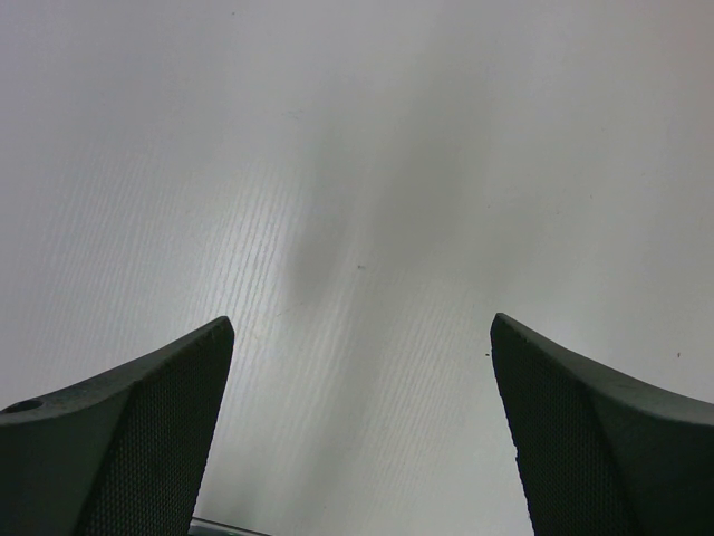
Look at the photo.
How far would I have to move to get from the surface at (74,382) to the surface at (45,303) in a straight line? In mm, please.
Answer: 54mm
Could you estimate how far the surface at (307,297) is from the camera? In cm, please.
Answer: 28.7cm
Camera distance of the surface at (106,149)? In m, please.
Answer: 0.267m
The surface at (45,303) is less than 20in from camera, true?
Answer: yes
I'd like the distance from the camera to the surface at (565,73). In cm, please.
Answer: 28.9cm
